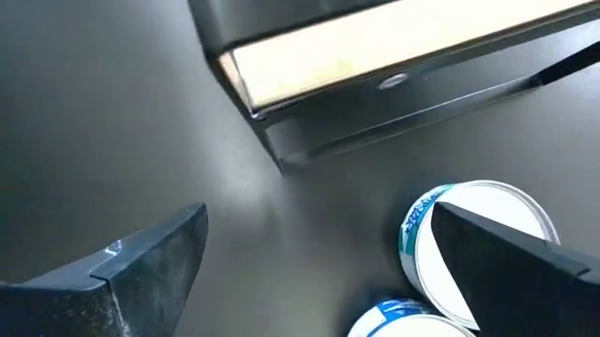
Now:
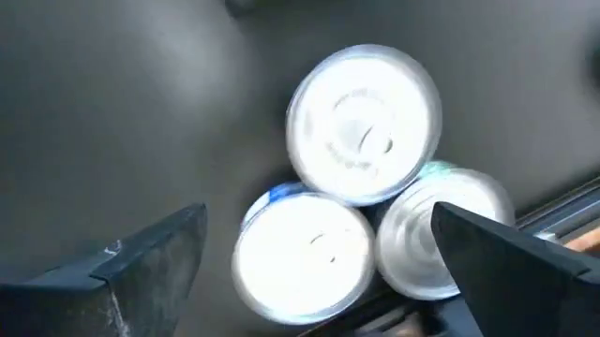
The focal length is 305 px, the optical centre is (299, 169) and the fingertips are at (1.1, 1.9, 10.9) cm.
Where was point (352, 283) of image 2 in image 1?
out of view
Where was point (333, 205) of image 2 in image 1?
[453, 330]
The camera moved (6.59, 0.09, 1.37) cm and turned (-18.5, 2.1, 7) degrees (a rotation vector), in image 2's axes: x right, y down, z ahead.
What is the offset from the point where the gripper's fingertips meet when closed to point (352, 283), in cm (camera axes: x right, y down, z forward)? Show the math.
In image 1: out of view, so can't triangulate
Estimated depth ≈ 20.1 cm
Right of the camera = (x - centre x) · depth / focal length = (352 - 299) · 20.1 / 305 = 3.5 cm
Down from the camera = (y - centre y) · depth / focal length = (283 - 169) · 20.1 / 305 = 7.5 cm
From the fingertips = (right, down, depth) - fingertips = (3.5, 7.5, 20.1) - (1.1, 1.9, 10.9) = (2.4, 5.6, 9.2) cm
Would the fingertips close on that exact spot? no
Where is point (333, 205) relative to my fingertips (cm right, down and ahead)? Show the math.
In image 1: (453, 330)
Lens distortion: small
With the camera's turn undone = (453, 330) rotated by (18.5, -2.1, -7) degrees = (436, 201)
Disparity in x = 436 - 333 = 103 px
Pixels from centre = 436 - 299 = 137 px
Depth = (focal length · move right - pixels from centre · move ahead) / disparity = (305 · 6.59 - 137 · 1.37) / 103 = (2009.95 - 187.69) / 103 = 1822.26 / 103 = 17.7 cm
Right of the camera = (x - centre x) · depth / focal length = (333 - 299) · 17.7 / 305 = 2.0 cm
Down from the camera = (y - centre y) · depth / focal length = (205 - 169) · 17.7 / 305 = 2.1 cm
From the fingertips = (right, down, depth) - fingertips = (2.0, 2.1, 17.7) - (1.1, 1.9, 10.9) = (0.9, 0.2, 6.8) cm
Would the fingertips close on that exact spot? no
